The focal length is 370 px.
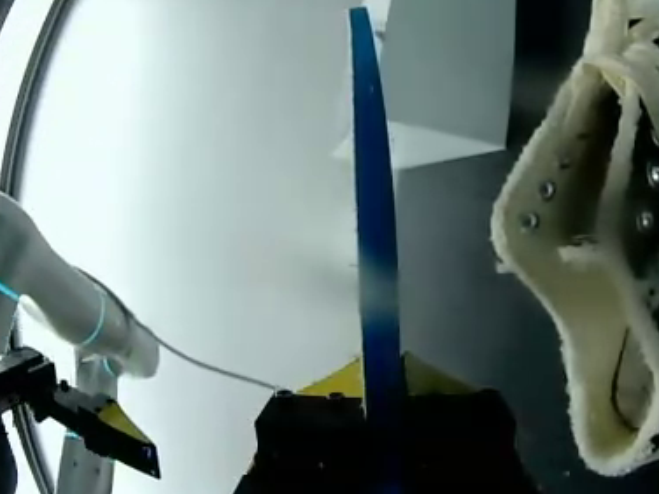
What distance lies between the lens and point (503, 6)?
303mm

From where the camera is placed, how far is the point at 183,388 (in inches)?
61.21

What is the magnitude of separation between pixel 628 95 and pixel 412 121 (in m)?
0.234

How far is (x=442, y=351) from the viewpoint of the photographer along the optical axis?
1.399 ft

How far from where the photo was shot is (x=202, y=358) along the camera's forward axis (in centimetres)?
157.1

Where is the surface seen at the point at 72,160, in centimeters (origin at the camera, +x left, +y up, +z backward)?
(125.5, 38.2, -143.6)

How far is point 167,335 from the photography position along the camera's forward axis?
1.548 metres

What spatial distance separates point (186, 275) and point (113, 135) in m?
0.736

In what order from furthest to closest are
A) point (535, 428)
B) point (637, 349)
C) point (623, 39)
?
1. point (535, 428)
2. point (637, 349)
3. point (623, 39)

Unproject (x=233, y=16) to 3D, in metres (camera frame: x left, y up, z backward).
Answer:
(0.491, 1.059, -1.460)

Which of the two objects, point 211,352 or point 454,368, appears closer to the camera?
point 454,368

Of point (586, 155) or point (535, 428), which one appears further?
point (535, 428)

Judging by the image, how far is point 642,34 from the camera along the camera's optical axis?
0.099 m

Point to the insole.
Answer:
[374, 300]

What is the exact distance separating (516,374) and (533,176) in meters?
0.199

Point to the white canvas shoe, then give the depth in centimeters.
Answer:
(651,232), 8.6 centimeters

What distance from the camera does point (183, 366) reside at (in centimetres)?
155.4

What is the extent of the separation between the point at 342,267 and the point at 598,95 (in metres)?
1.485

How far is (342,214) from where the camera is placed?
62.09 inches
